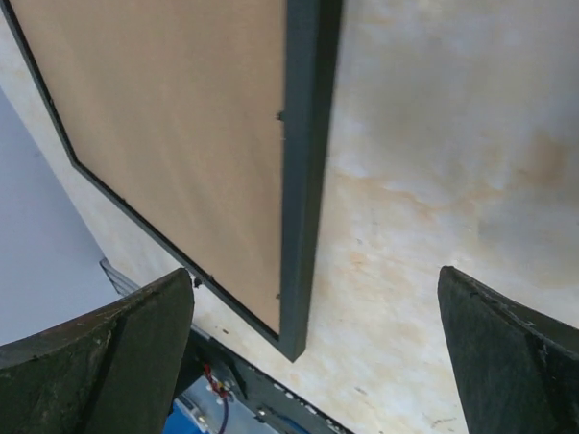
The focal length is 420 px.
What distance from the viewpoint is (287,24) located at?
157mm

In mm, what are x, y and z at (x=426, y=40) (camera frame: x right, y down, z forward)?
(44, -56, 128)

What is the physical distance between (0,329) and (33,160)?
0.27 m

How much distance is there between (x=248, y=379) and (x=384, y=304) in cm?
31.7

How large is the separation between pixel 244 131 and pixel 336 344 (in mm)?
158

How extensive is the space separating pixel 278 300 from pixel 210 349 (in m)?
0.27

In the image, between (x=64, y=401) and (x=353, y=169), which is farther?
(x=353, y=169)

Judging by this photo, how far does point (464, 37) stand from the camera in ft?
0.39

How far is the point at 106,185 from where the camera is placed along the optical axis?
46.6cm

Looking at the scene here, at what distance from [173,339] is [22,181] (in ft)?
2.19

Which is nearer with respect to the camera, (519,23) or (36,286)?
(519,23)

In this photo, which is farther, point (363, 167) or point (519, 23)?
point (363, 167)

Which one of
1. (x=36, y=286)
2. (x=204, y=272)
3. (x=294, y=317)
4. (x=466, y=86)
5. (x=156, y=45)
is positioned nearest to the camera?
(x=466, y=86)

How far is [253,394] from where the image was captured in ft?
1.64

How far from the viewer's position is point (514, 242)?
0.471 ft

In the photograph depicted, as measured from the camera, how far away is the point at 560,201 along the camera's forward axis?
0.12 metres

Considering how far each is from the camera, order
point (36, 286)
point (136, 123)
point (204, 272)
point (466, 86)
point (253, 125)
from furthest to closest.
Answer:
point (36, 286) → point (204, 272) → point (136, 123) → point (253, 125) → point (466, 86)

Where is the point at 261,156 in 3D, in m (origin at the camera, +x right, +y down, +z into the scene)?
(-0.015, -0.033, 0.229)

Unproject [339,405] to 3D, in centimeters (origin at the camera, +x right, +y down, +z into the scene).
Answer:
(4.2, 15.8, 34.3)

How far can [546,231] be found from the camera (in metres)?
0.13

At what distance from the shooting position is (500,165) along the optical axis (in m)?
0.13

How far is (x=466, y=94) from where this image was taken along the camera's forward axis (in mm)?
128

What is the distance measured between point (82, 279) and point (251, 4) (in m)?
0.71
